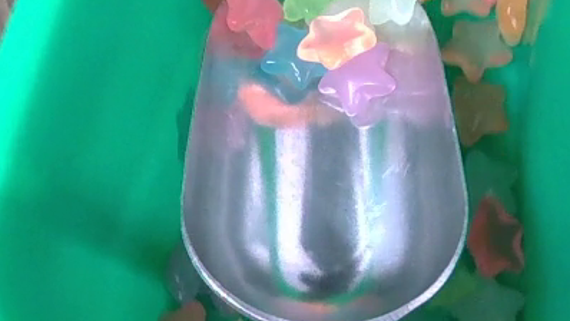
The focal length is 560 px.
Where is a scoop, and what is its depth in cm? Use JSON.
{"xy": [325, 217], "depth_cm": 11.5}
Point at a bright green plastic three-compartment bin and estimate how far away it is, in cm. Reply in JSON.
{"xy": [55, 235], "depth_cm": 10.8}
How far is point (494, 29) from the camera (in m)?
0.170
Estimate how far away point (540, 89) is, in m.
0.143
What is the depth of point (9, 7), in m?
0.212
